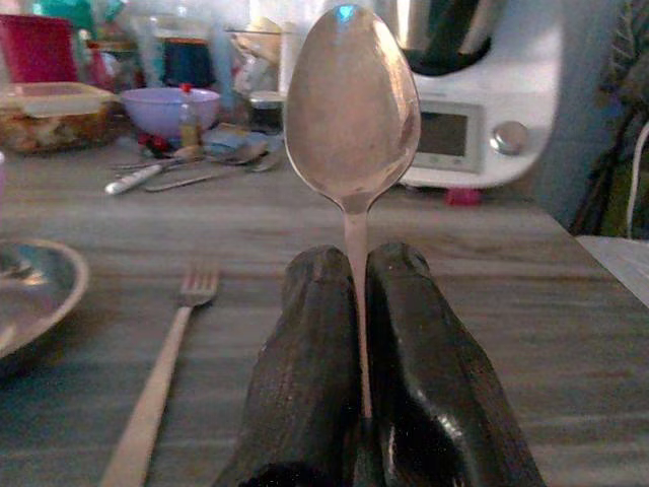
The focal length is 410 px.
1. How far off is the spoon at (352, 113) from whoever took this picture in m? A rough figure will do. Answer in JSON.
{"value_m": 0.12}
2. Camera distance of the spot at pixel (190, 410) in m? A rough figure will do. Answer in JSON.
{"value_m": 0.19}
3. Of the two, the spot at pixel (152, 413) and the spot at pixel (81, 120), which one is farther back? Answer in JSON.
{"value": "spot at pixel (81, 120)"}
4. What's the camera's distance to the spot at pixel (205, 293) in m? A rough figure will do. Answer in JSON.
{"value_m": 0.26}
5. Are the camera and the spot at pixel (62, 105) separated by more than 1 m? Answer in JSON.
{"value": false}
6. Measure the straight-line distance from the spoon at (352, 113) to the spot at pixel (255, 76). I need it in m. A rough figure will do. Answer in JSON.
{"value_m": 0.58}
